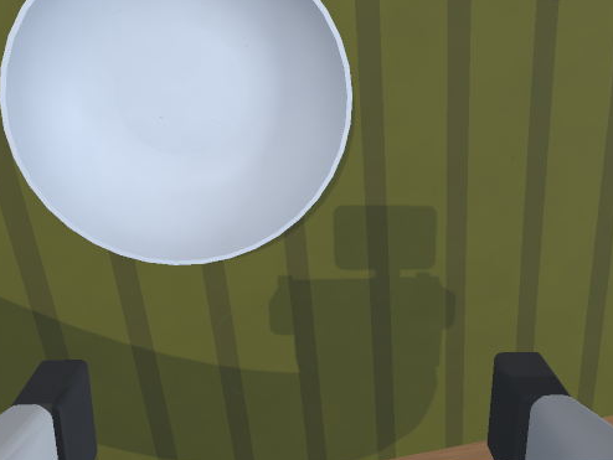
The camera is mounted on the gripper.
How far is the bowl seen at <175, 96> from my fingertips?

Approximately 33.1 centimeters.

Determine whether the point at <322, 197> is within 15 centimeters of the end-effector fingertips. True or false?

False.

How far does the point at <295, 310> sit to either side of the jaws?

0.5 centimeters right.

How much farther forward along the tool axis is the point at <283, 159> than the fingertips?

Approximately 32.4 centimeters.

